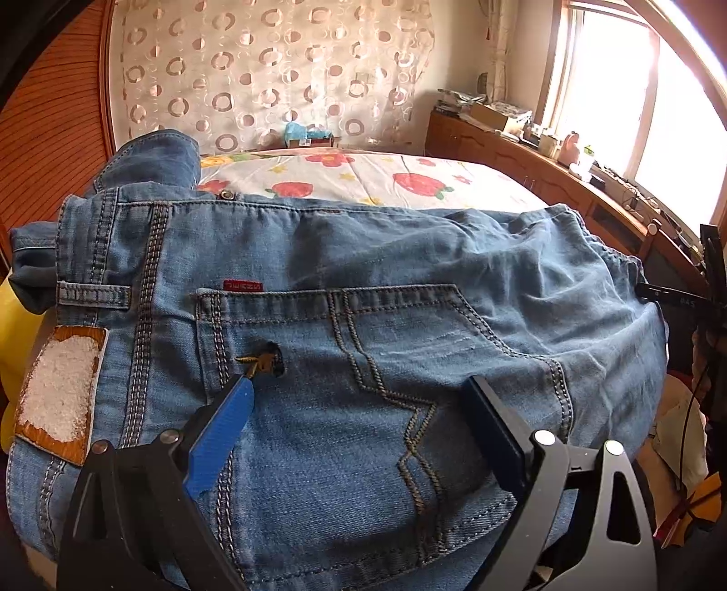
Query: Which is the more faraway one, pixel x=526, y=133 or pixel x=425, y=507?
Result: pixel x=526, y=133
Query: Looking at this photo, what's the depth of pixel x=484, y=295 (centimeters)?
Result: 16.0 centimetres
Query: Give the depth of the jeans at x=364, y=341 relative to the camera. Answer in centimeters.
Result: 12.7 centimetres
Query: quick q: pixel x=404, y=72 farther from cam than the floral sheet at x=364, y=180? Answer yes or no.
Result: yes
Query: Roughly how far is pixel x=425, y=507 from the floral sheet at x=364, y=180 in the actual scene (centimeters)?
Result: 32.6 centimetres
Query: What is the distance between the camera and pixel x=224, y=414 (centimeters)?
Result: 8.2 centimetres
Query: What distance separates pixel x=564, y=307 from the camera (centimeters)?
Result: 16.1 centimetres
